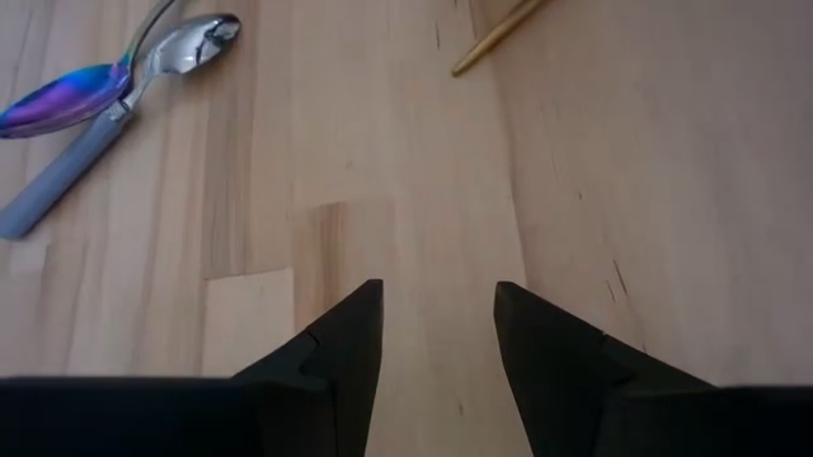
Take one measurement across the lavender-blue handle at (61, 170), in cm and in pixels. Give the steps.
Actual size ≈ 1.7 cm
Edges: (52, 161), (74, 183)
Size in pixels = √((74 - 52)² + (183 - 161)²) = 31 px
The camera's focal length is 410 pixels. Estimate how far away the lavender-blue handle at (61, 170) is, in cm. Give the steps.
Distance from the camera = focal length × actual size / size in pixels = 410 × 1.7 / 31 = 22.5 cm
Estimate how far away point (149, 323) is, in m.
0.182
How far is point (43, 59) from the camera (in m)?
0.247
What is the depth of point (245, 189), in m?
0.188
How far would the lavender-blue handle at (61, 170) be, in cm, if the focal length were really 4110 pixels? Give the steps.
Distance from the camera = focal length × actual size / size in pixels = 4110 × 1.7 / 31 = 225.4 cm
